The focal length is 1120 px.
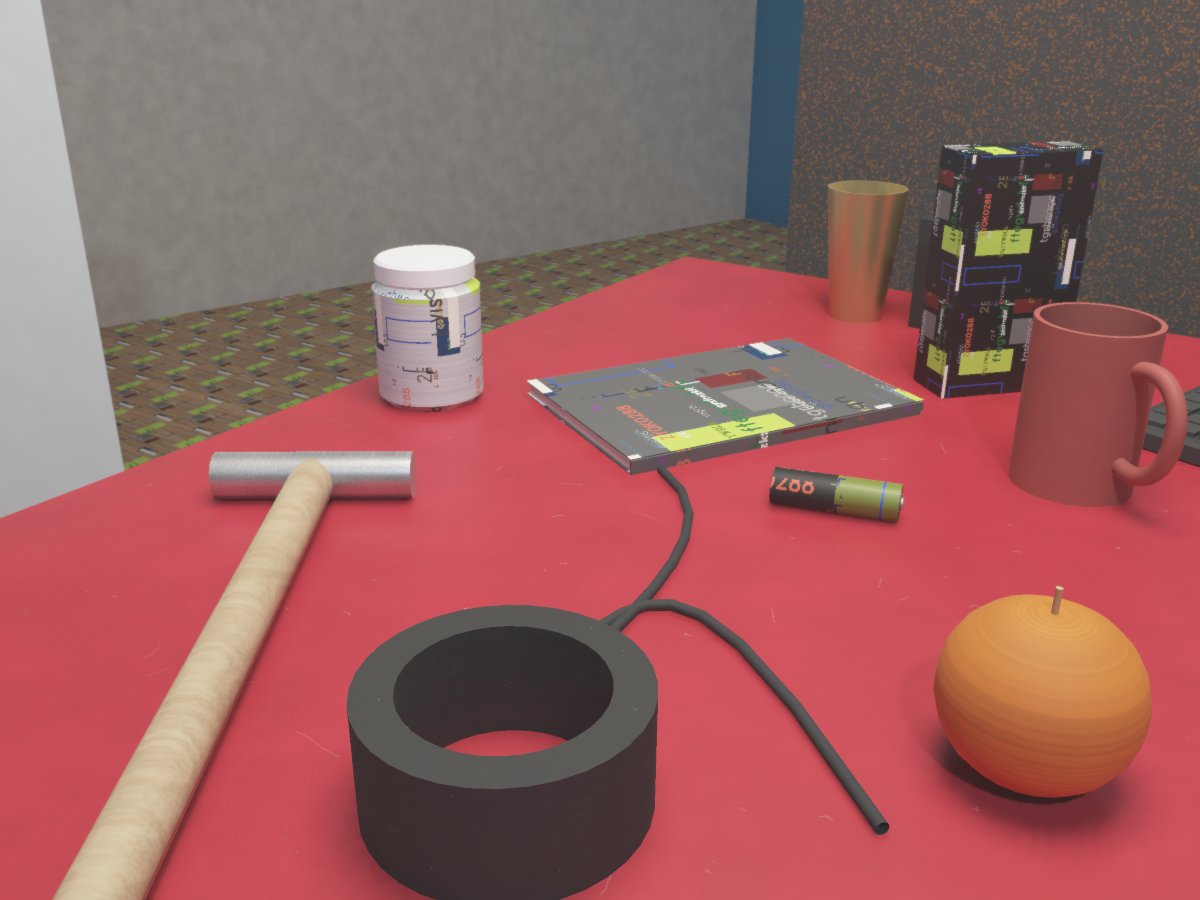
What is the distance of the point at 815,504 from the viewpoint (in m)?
0.614

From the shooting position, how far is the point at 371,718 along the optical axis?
0.371 m

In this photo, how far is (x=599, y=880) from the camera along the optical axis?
369 mm

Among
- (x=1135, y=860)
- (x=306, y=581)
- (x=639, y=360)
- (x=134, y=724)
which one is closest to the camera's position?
(x=1135, y=860)

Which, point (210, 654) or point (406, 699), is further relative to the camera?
point (210, 654)

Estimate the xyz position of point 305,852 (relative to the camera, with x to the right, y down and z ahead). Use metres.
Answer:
(-0.100, 0.137, 0.381)

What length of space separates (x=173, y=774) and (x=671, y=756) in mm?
179

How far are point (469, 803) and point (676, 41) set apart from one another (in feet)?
15.751

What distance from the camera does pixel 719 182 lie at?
5.171 meters

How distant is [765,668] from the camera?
47.3 cm

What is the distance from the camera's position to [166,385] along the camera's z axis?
317.4 centimetres

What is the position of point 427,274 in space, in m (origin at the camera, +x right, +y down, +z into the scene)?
(-0.110, -0.112, 0.717)

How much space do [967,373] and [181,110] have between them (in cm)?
341.9

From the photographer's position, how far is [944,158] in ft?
2.467

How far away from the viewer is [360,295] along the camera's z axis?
159.47 inches

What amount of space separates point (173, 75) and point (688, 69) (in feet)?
7.242

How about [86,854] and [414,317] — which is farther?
[414,317]
